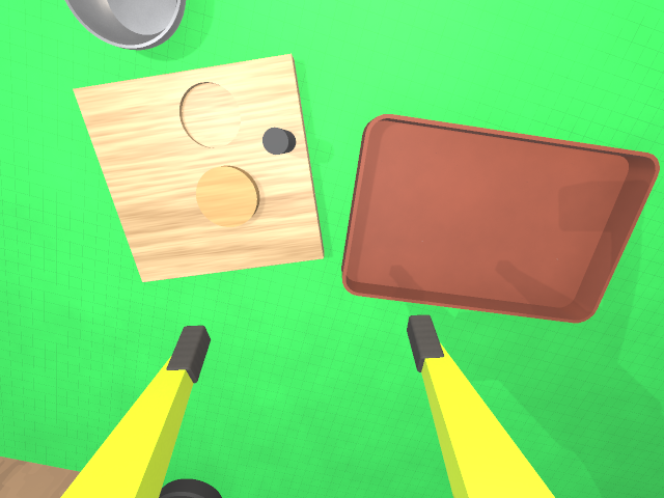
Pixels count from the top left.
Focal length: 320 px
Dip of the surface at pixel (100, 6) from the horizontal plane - 46°
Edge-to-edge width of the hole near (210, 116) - 5.2 centimeters
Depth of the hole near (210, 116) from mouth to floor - 0.5 centimeters
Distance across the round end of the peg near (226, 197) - 5.4 centimeters
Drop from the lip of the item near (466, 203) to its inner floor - 2.6 centimeters
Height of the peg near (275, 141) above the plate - 4.9 centimeters
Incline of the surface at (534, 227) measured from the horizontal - 0°
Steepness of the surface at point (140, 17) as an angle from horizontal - 0°
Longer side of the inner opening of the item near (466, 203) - 24.9 centimeters
